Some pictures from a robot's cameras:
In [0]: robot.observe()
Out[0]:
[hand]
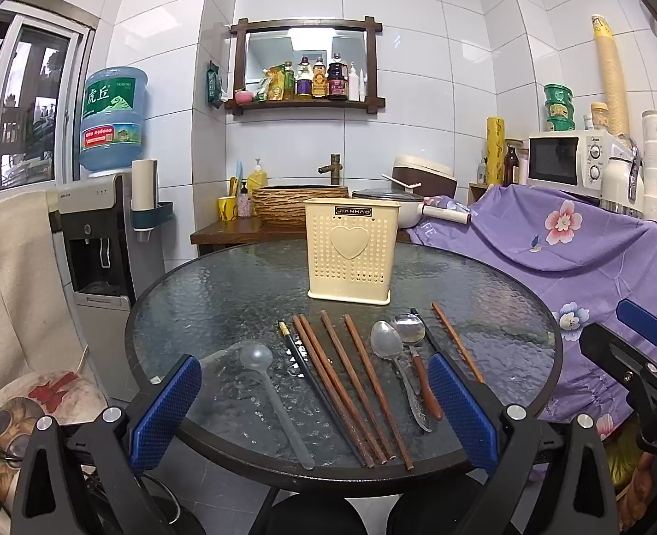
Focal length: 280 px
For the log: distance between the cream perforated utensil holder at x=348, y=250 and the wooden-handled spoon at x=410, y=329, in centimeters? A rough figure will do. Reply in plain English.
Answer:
15 centimetres
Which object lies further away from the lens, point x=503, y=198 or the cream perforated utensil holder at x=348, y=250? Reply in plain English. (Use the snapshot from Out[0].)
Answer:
It would be point x=503, y=198.
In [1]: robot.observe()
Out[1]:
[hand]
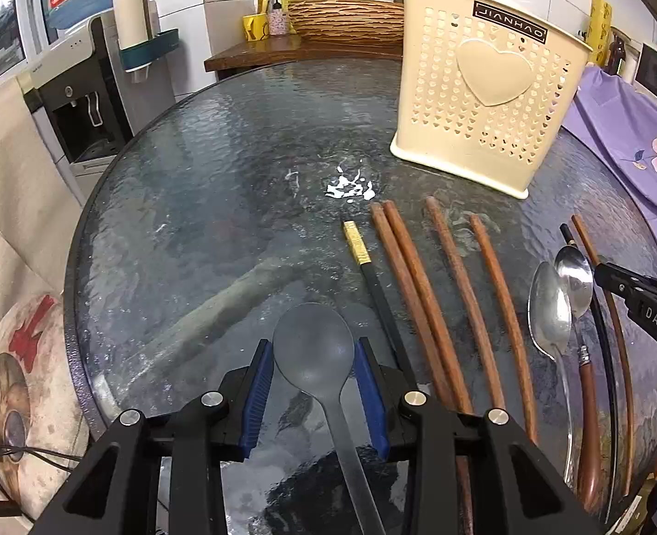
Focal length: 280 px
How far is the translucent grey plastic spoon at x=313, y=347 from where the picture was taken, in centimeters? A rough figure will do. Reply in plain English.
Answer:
That's 12 centimetres.
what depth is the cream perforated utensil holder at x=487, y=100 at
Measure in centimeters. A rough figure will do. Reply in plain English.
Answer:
Roughly 15 centimetres from the viewpoint.
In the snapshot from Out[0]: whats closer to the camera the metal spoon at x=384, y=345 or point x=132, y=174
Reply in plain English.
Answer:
Looks like the metal spoon at x=384, y=345.
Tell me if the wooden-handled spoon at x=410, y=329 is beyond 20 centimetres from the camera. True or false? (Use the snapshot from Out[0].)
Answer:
true
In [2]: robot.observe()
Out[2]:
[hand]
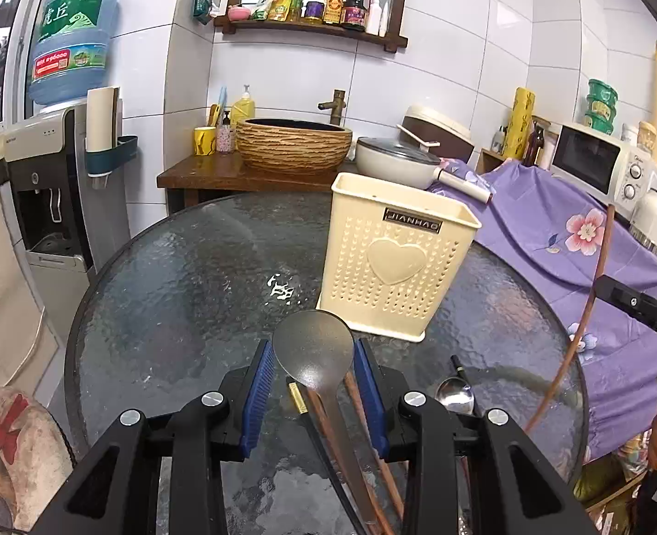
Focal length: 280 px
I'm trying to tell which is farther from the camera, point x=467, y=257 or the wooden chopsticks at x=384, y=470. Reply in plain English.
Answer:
It's point x=467, y=257.
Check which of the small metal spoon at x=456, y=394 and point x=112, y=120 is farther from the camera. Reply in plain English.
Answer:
Point x=112, y=120 is the more distant one.
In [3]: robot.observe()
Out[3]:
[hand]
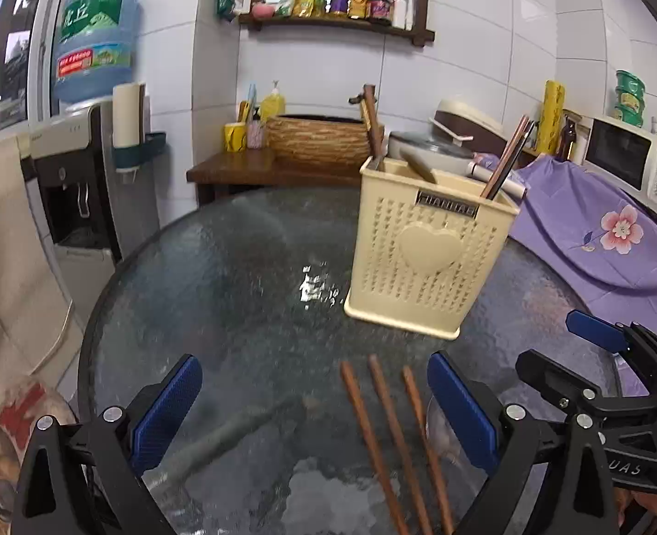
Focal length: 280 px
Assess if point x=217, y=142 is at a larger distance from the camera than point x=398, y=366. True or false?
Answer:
true
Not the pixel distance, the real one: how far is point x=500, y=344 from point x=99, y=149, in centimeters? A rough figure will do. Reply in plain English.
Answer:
Roughly 89 centimetres.
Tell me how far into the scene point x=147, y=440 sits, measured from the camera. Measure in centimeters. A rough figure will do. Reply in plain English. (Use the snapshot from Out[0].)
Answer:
I'd estimate 6 centimetres.
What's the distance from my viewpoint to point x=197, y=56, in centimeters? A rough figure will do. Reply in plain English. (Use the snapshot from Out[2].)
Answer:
I'd estimate 74 centimetres.
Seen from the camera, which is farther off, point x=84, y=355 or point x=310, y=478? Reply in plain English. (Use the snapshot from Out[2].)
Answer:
The more distant is point x=84, y=355.
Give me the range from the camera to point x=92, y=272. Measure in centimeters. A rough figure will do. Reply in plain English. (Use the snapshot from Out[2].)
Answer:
Maybe 62 centimetres.
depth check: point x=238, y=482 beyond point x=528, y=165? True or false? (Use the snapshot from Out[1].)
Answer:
false
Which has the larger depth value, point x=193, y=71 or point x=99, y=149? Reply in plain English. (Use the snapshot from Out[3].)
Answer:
Point x=193, y=71 is deeper.
